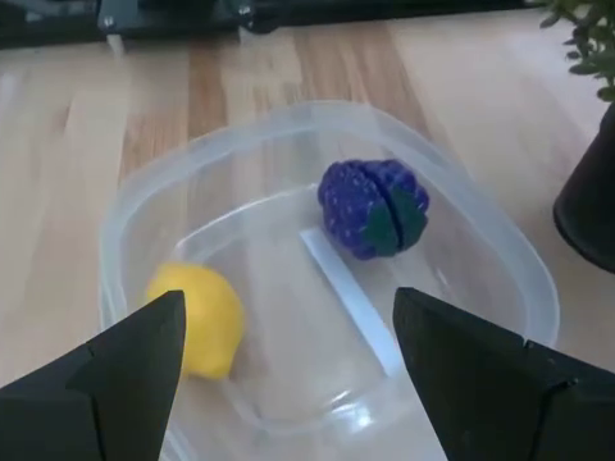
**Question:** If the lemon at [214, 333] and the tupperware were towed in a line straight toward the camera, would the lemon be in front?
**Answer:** yes

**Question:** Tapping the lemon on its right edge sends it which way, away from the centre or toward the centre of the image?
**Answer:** away from the centre

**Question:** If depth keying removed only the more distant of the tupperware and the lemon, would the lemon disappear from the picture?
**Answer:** no

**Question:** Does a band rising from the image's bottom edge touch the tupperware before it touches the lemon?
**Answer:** no

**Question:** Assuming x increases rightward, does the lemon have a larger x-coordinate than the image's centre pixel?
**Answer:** no

